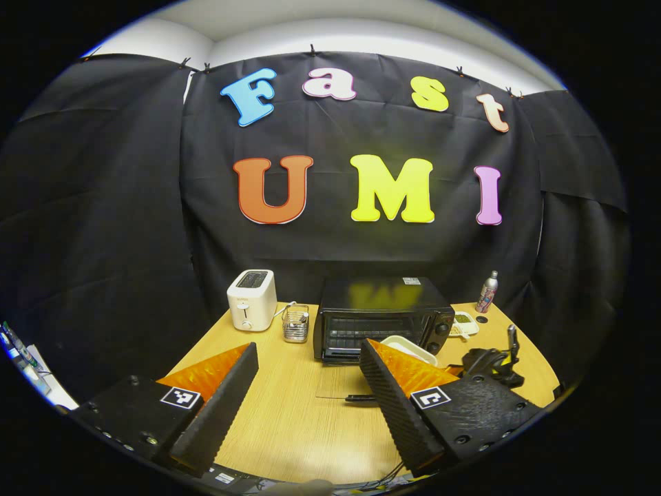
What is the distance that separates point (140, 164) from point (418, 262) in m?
1.092

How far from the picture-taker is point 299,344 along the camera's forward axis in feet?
1.830

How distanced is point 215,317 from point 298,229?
0.609m

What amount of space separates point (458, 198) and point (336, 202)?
0.495m

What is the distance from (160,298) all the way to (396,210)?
965 millimetres

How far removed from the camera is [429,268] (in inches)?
32.09

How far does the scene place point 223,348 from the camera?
1.624 ft

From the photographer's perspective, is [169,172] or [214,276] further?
[214,276]

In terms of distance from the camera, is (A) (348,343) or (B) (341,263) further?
(B) (341,263)

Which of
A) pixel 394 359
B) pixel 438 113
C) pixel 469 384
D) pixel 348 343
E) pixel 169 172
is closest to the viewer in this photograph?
pixel 469 384

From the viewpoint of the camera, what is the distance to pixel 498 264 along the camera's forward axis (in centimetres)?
80.4

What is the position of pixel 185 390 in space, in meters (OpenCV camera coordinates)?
(-0.061, 0.070, 0.060)

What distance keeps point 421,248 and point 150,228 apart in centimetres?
99.1

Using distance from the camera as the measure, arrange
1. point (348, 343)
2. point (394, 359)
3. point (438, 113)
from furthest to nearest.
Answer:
point (438, 113)
point (348, 343)
point (394, 359)

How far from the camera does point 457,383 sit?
6.9cm

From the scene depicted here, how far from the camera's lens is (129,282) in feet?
1.593

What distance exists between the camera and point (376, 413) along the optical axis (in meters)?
0.323

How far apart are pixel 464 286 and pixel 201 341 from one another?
1.035 metres

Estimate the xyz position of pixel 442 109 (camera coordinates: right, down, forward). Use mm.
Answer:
(511, -696, 693)

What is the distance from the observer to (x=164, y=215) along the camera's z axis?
2.003 feet

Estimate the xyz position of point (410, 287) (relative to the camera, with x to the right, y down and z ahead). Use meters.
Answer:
(0.213, 0.117, 0.546)

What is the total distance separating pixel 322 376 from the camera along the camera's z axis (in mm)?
440

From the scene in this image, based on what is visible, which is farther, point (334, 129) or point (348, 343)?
point (334, 129)
